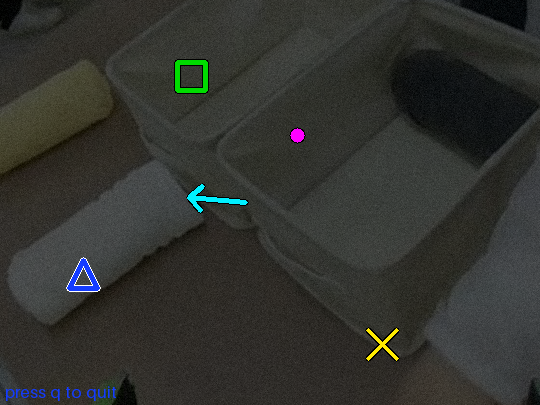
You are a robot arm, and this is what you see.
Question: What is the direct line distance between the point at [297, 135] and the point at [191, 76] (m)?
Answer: 0.222 m

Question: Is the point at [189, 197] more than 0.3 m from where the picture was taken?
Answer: yes

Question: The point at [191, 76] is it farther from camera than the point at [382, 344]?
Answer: yes

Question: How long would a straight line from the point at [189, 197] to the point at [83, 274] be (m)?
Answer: 0.135 m

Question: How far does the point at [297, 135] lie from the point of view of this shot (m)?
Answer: 0.690 m

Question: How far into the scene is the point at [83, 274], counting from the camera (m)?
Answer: 0.698 m

